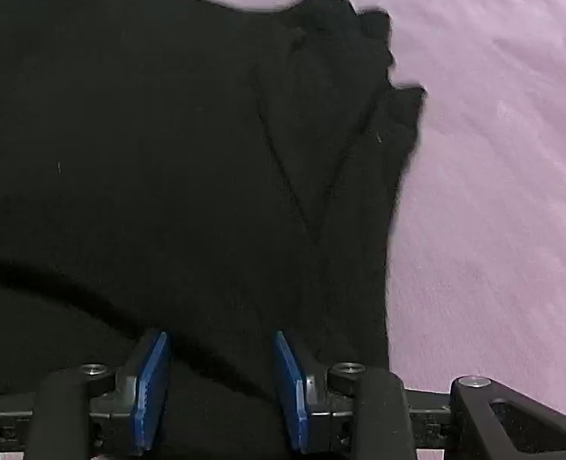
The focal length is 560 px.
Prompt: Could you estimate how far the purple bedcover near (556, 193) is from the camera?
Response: 21.6 cm

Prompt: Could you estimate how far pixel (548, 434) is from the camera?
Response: 7.8 cm

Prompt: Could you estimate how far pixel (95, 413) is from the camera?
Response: 8.5 cm

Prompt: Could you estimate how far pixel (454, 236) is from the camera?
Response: 19.8 cm

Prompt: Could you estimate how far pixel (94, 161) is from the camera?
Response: 17.3 cm

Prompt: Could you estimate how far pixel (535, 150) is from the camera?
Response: 23.5 cm

